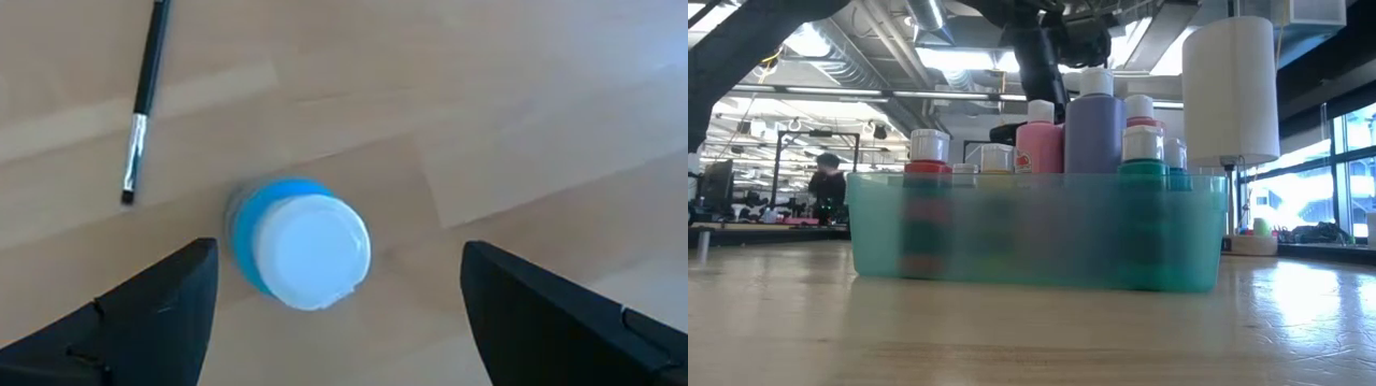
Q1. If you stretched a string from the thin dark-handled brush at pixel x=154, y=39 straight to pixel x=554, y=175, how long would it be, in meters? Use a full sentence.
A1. The thin dark-handled brush at pixel x=154, y=39 and pixel x=554, y=175 are 0.191 m apart.

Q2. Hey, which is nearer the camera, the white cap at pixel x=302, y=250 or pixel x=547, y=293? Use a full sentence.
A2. From the camera's viewpoint, the closer of the white cap at pixel x=302, y=250 and pixel x=547, y=293 is pixel x=547, y=293.

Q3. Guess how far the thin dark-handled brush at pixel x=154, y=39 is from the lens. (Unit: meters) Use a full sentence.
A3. The photo places the thin dark-handled brush at pixel x=154, y=39 at a depth of 0.197 m.

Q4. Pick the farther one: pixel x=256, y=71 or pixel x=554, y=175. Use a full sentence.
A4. For pixel x=256, y=71 versus pixel x=554, y=175, the deeper object is pixel x=554, y=175.

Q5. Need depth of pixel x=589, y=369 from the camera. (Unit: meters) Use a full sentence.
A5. The camera is separated from pixel x=589, y=369 by 0.071 m.

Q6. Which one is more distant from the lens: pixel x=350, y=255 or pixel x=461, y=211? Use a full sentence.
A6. Of pixel x=350, y=255 and pixel x=461, y=211, the camera is farther from pixel x=461, y=211.

